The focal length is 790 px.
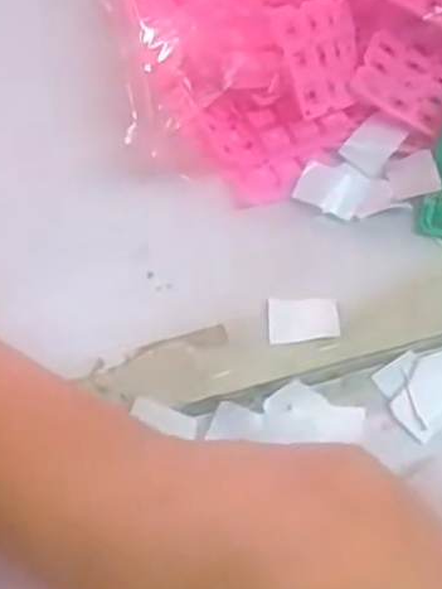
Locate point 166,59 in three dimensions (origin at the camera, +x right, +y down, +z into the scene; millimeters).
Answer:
(-24, -103, 344)

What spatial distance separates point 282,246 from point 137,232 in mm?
67

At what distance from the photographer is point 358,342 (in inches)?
13.51

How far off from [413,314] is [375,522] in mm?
165

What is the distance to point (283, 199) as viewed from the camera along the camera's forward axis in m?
0.370

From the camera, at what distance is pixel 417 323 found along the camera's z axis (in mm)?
347

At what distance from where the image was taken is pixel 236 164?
371 mm

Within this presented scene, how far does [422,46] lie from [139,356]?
0.207 metres

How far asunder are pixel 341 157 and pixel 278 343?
0.100 metres

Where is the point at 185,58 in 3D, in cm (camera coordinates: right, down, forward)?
(-1.5, -10.3, 34.1)

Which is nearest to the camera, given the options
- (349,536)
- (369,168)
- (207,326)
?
(349,536)

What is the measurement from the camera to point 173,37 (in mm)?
345

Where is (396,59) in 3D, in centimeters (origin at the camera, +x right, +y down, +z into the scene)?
(8.4, -11.3, 38.3)

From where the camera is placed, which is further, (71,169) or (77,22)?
(77,22)

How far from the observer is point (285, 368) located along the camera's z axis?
33.7 cm

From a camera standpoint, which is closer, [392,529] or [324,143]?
[392,529]

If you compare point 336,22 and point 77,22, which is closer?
point 336,22

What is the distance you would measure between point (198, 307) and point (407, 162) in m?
0.119

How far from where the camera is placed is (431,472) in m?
0.327

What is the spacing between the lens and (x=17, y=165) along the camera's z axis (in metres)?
0.396

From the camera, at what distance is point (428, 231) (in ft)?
1.196

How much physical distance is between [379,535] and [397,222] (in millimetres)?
198

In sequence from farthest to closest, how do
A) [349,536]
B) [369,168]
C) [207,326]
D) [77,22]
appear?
[77,22]
[369,168]
[207,326]
[349,536]
